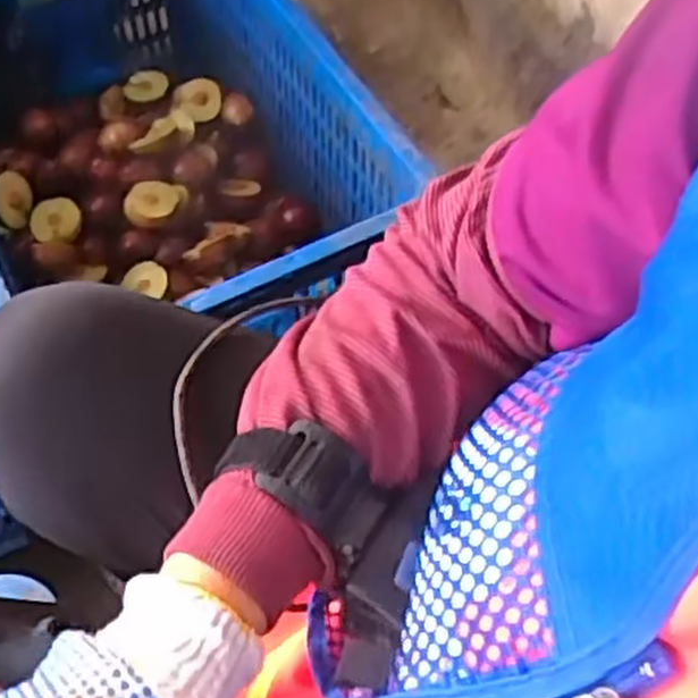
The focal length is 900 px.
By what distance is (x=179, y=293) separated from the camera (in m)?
0.934

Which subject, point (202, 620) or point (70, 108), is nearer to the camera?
point (202, 620)

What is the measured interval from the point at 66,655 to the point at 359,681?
0.515ft

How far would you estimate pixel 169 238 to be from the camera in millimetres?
979

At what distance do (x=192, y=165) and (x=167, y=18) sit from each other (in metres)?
0.223

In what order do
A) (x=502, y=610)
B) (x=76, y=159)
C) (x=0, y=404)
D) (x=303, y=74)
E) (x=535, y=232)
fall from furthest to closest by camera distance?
(x=76, y=159) > (x=303, y=74) > (x=0, y=404) > (x=535, y=232) > (x=502, y=610)

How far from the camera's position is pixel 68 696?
0.921 ft

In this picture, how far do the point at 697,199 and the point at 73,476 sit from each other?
1.162 feet

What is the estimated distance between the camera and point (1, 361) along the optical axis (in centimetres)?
46.2

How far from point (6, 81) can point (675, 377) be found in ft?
3.398

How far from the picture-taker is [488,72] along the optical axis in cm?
125.4

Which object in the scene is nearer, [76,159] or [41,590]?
[41,590]

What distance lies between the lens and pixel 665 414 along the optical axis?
0.811 ft

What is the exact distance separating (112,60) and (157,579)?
3.190ft

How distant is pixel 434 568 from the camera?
1.033 feet

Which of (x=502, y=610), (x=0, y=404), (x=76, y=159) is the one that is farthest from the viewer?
(x=76, y=159)

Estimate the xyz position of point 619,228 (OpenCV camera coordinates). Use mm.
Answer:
(83, -38, 305)

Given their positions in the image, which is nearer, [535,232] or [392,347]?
[535,232]

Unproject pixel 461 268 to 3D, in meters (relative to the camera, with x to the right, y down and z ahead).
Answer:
(0.043, -0.033, 0.382)

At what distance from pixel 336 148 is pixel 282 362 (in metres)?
0.566

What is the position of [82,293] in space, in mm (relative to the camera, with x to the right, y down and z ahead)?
(-152, -31, 494)

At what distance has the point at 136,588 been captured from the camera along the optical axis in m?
0.329

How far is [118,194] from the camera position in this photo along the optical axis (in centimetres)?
97.9
